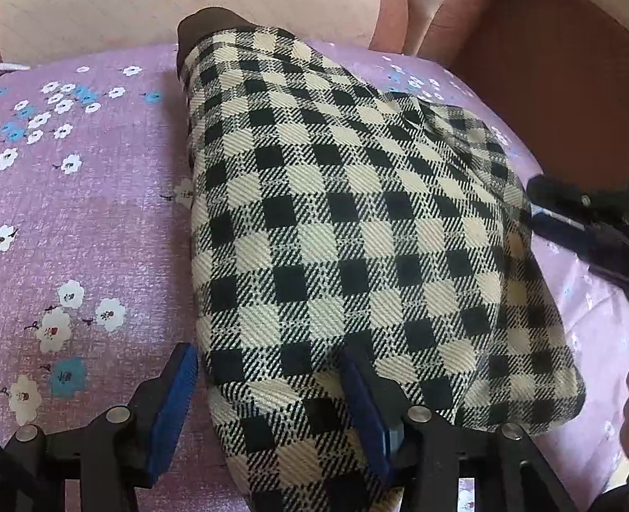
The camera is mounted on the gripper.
Operator: Which is the more faraway one, the surface at 358,5 or the surface at 353,380? Reply in plain English.
Robot: My answer is the surface at 358,5.
Operator: If I'm looking through this camera, how far away is the surface at 351,291? Reply in plain English.
Robot: Roughly 12.6 centimetres from the viewpoint.
Operator: Distance from camera to the surface at 354,164: does it exceed 20 centimetres? Answer yes or no.
Robot: no
